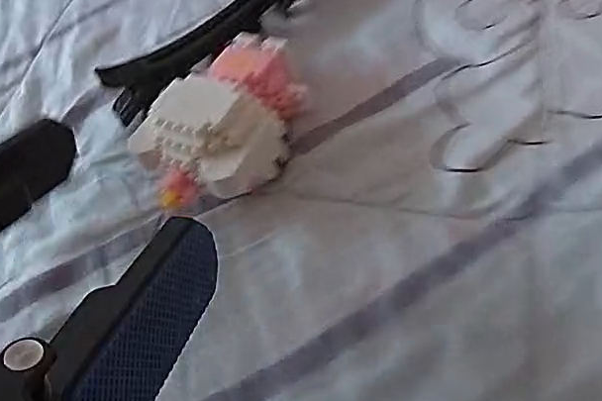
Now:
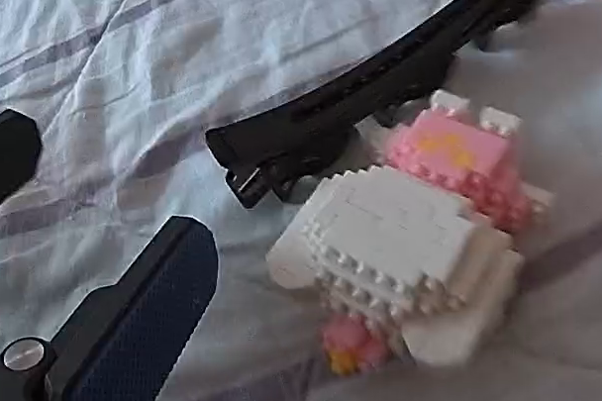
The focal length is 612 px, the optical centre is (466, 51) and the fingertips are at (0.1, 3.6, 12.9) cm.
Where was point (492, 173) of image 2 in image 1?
[265, 73]
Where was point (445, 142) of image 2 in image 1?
[237, 59]
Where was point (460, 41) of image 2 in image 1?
[262, 8]
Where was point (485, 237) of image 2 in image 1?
[250, 104]
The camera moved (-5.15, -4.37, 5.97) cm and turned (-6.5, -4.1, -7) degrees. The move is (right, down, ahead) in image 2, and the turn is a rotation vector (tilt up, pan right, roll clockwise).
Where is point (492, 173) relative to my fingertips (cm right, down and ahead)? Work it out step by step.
Match in image 1: (265, 73)
Lens distortion: small
Without the rotation = (265, 73) rotated by (6.5, 4.1, 7) degrees = (315, -18)
Shift in y = -18 − 173 = -191 px
Pixels from centre = -18 − 51 = -69 px
Depth = (focal length × move down − pixels from centre × move ahead) / shift = (612 × (-4.37) − (-69) × 5.97) / (-191) = (-2674.44 − (-411.93)) / (-191) = -2262.51 / (-191) = 11.8 cm
Right of the camera = (x − centre x) × depth / focal length = (492 − 466) × 11.8 / 612 = 0.5 cm
Down from the camera = (y − centre y) × depth / focal length = (173 − 51) × 11.8 / 612 = 2.4 cm
Offset = (right, down, depth) − fingertips = (0.5, 2.4, 11.8) − (0.1, 3.6, 12.9) = (0.4, -1.2, -1.1) cm
Would the fingertips close on that exact spot? maybe
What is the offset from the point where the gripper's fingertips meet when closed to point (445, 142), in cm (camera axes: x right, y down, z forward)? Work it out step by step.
Match in image 1: (237, 59)
Lens distortion: small
Without the rotation = (237, 59) rotated by (6.5, 4.1, 7) degrees = (289, -35)
Shift in y = -35 − 142 = -177 px
Pixels from centre = -35 − 51 = -86 px
Depth = (focal length × move down − pixels from centre × move ahead) / shift = (612 × (-4.37) − (-86) × 5.97) / (-177) = (-2674.44 − (-513.42)) / (-177) = -2161.02 / (-177) = 12.2 cm
Right of the camera = (x − centre x) × depth / focal length = (445 − 466) × 12.2 / 612 = -0.4 cm
Down from the camera = (y − centre y) × depth / focal length = (142 − 51) × 12.2 / 612 = 1.8 cm
Offset = (right, down, depth) − fingertips = (-0.4, 1.8, 12.2) − (0.1, 3.6, 12.9) = (-0.5, -1.8, -0.7) cm
Would the fingertips close on that exact spot? no
